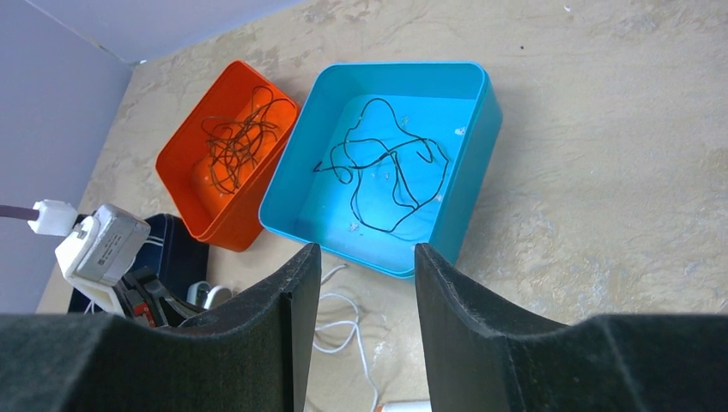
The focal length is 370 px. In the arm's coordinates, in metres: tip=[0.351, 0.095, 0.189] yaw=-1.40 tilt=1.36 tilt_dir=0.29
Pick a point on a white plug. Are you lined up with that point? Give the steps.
White plug: at (54, 223)
Spot straight below the gripper: (480, 315)
Error right in the picture ≈ -0.197 m
Error up in the picture ≈ 0.038 m
Picture right, in the arm's axes = (cos(yaw), sin(yaw)) = (cos(-1.40), sin(-1.40)) = (0.170, -0.985)
Picture up, in the arm's axes = (-sin(yaw), cos(yaw)) = (0.985, 0.170)
Move = error right * picture right + error up * picture up = -0.197 * (0.170, -0.985) + 0.038 * (0.985, 0.170) = (0.004, 0.201) m
New position = tip + move = (0.351, 0.095) + (0.004, 0.201) = (0.355, 0.296) m
Length of the move = sqrt(0.004^2 + 0.201^2) = 0.201 m
Lined up (within 0.02 m)? 0.201 >= 0.02, so no
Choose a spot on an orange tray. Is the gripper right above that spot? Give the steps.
Orange tray: at (226, 227)
Spot straight below the gripper: (480, 315)
Error right in the picture ≈ -0.247 m
Error up in the picture ≈ 0.105 m
Picture right, in the arm's axes = (cos(yaw), sin(yaw)) = (cos(-1.40), sin(-1.40)) = (0.170, -0.985)
Picture up, in the arm's axes = (-sin(yaw), cos(yaw)) = (0.985, 0.170)
Move = error right * picture right + error up * picture up = -0.247 * (0.170, -0.985) + 0.105 * (0.985, 0.170) = (0.061, 0.261) m
New position = tip + move = (0.351, 0.095) + (0.061, 0.261) = (0.412, 0.356) m
Length of the move = sqrt(0.061^2 + 0.261^2) = 0.268 m
Lined up (within 0.02 m)? 0.268 >= 0.02, so no
